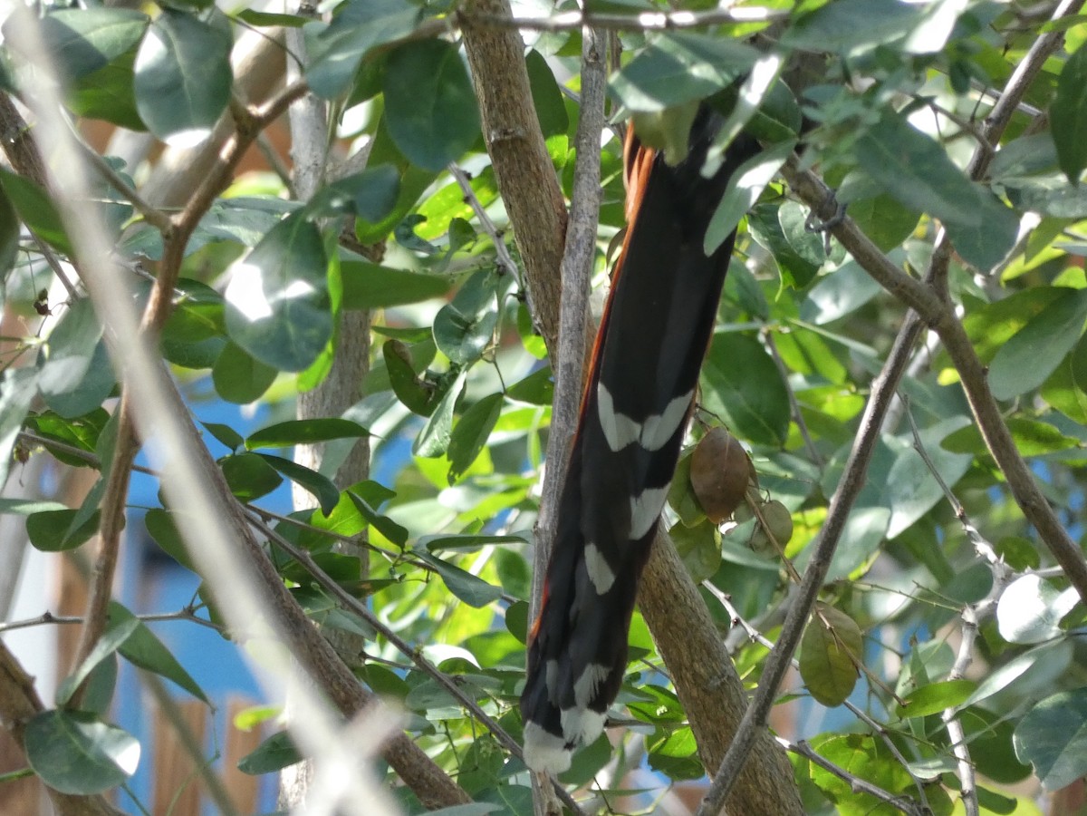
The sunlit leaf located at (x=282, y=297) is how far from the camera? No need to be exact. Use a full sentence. The z-distance from the camera to the sunlit leaf located at (x=282, y=297) is 0.57 metres.
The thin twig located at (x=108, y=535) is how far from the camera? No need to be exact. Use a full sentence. The z-distance from the camera to the thin twig located at (x=108, y=535) is 0.65 metres.
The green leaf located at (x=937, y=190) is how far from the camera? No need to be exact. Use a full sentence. The z-distance from the camera to the green leaf located at (x=937, y=190) is 0.56 metres.
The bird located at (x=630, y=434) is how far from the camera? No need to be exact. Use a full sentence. The z-distance from the camera to the bird located at (x=630, y=434) is 0.78 metres.
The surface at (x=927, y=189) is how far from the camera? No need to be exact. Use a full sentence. The z-distance from the camera to the surface at (x=927, y=189) is 0.56 metres.
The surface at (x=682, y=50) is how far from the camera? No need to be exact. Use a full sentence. The z-distance from the camera to the surface at (x=682, y=50) is 0.56 metres.
